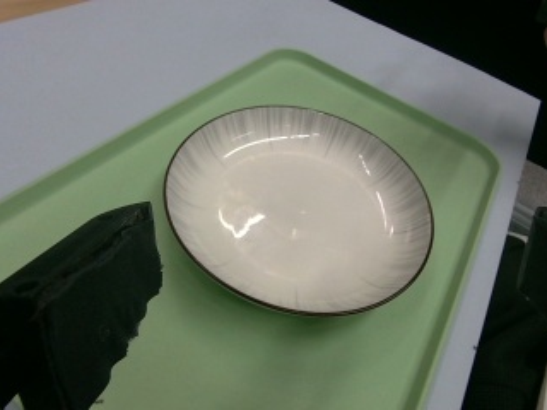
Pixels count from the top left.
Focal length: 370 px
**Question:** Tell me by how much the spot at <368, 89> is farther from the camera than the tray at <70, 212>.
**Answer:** 13.8 centimeters

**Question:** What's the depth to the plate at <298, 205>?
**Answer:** 27.0 centimeters

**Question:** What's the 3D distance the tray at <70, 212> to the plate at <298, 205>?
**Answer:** 15.0 centimeters

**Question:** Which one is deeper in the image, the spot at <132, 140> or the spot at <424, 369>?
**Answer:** The spot at <132, 140>

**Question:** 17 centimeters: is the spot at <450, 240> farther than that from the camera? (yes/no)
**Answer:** Yes

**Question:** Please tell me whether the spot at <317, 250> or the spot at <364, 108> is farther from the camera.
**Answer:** The spot at <364, 108>

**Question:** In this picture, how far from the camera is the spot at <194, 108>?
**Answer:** 33.0 centimeters

